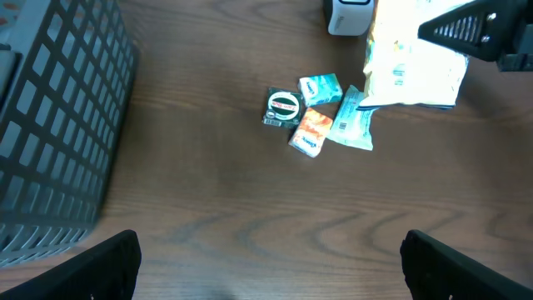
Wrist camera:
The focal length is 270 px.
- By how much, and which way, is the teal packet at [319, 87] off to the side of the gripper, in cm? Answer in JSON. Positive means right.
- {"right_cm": 9.2}
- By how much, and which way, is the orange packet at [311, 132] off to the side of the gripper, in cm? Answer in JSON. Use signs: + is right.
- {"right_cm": 7.3}
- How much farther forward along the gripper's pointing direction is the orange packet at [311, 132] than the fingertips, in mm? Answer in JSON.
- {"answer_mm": 358}
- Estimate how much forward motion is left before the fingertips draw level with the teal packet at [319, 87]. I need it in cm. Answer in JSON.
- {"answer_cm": 42.6}
